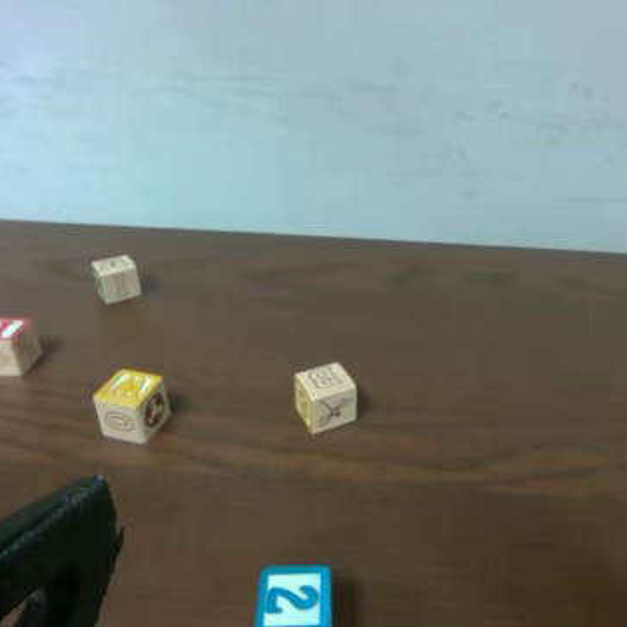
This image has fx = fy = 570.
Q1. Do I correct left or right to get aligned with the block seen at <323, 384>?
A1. left

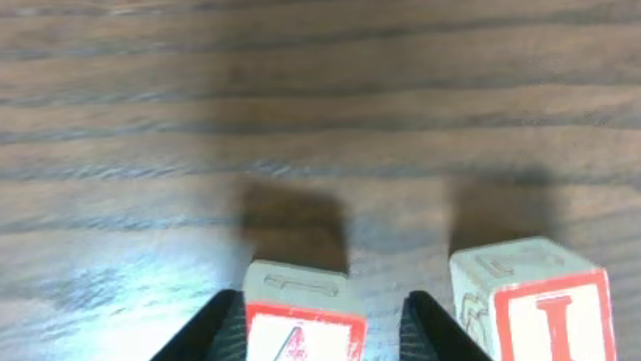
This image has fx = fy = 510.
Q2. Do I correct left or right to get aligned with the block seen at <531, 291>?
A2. right

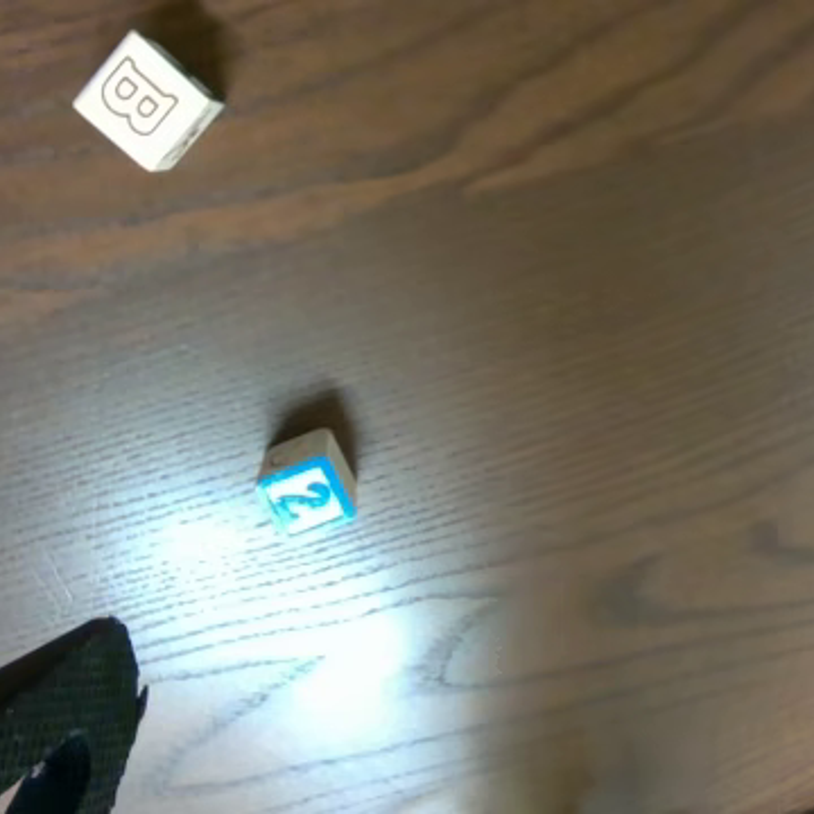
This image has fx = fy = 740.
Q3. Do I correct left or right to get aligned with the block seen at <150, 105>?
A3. left

